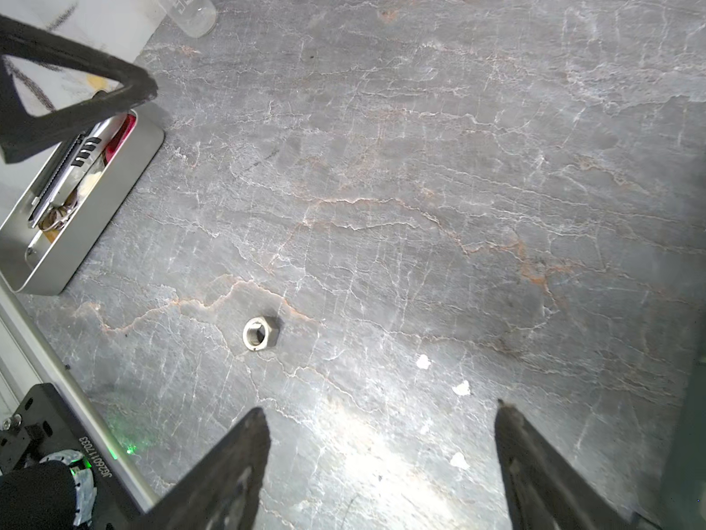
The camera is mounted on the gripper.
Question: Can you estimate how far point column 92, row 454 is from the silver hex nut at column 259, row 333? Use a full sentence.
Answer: The distance separating the silver hex nut at column 259, row 333 and point column 92, row 454 is roughly 17.3 cm.

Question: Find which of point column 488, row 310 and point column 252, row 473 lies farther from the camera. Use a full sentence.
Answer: Comparing point column 252, row 473 and point column 488, row 310, the more distant object is point column 488, row 310.

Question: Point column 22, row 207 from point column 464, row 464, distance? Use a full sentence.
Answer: distance from point column 22, row 207 to point column 464, row 464 is roughly 49.4 cm

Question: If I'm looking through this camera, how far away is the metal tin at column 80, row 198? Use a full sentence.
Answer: The depth at the metal tin at column 80, row 198 is 33.9 cm.

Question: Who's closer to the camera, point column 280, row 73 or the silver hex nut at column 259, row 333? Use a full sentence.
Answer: In the comparison between point column 280, row 73 and the silver hex nut at column 259, row 333, the closer to the camera is the silver hex nut at column 259, row 333.

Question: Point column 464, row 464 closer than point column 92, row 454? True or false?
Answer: True

